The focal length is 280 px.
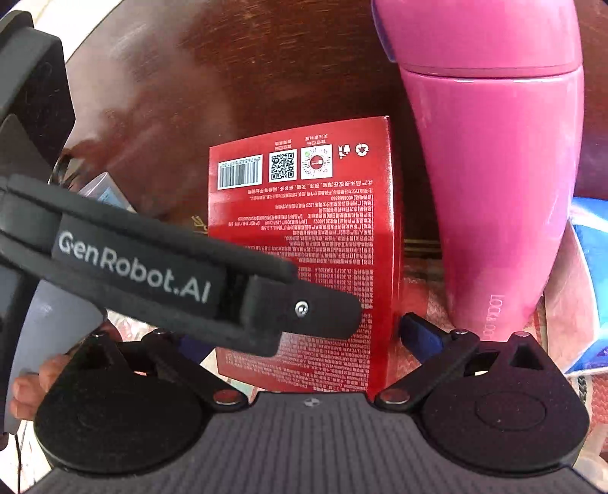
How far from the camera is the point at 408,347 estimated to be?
0.373 feet

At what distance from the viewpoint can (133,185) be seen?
252mm

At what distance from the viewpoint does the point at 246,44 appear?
0.401ft

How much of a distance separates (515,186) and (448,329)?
0.355ft

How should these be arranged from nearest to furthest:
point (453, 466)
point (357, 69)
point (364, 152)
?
point (453, 466)
point (364, 152)
point (357, 69)

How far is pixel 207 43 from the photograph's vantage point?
0.409 ft

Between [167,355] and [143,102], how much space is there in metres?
0.190

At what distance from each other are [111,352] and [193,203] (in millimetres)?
200

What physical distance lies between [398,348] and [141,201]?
0.940 feet

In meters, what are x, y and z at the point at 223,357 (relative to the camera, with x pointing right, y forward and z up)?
(-0.050, 0.146, -0.063)

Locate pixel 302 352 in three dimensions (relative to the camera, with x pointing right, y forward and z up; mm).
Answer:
(-4, 122, -49)

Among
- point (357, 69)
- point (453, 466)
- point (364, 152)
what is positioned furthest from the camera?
point (357, 69)

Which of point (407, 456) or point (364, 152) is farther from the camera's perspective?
point (364, 152)

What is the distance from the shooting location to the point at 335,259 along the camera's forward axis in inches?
4.16

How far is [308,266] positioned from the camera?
4.33 inches

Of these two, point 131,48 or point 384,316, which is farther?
point 131,48

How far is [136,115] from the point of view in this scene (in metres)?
0.178

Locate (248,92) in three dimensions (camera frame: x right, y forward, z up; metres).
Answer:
(-0.037, 0.147, 0.089)

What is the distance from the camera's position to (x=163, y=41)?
0.411 feet

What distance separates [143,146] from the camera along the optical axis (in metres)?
0.205

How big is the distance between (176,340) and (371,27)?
0.154 metres

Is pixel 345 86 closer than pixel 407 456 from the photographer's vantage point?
No
